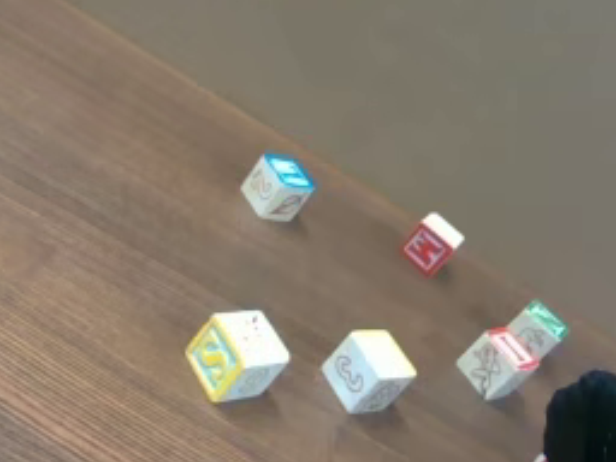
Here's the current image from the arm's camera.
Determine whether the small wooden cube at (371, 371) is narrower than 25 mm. Nope.
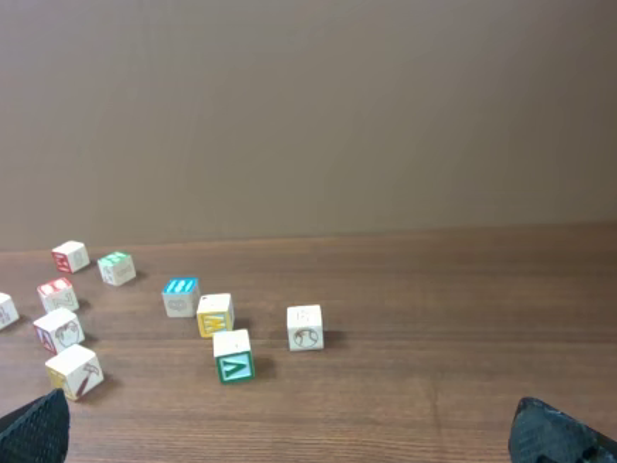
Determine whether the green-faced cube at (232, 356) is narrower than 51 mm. Yep.
